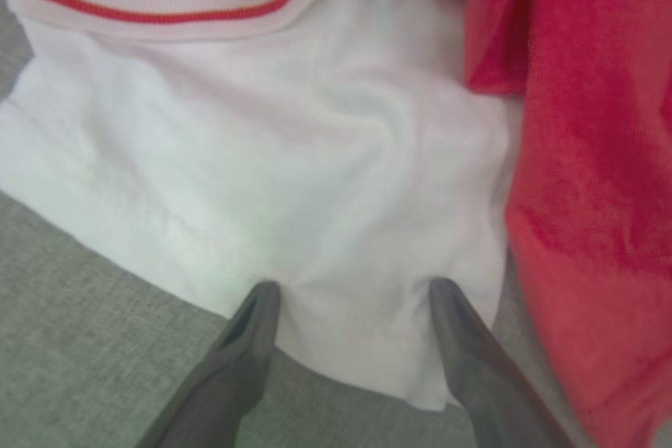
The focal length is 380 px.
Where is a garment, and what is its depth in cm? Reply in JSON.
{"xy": [286, 155], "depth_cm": 8.9}
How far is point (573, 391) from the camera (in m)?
0.097
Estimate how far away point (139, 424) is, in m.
0.082
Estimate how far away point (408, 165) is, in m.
0.092
